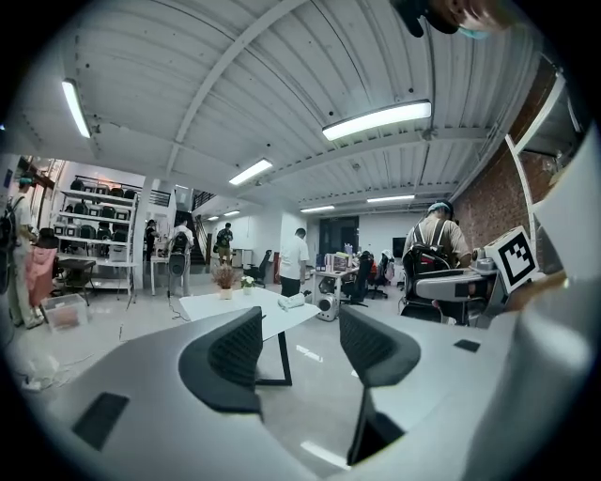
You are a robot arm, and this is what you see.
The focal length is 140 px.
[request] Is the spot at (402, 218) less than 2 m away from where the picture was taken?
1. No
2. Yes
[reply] 1.
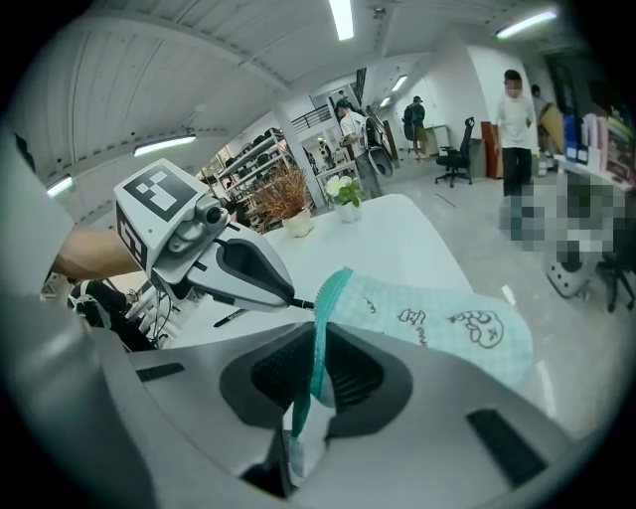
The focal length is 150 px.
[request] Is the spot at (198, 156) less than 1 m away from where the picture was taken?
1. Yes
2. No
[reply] 2.
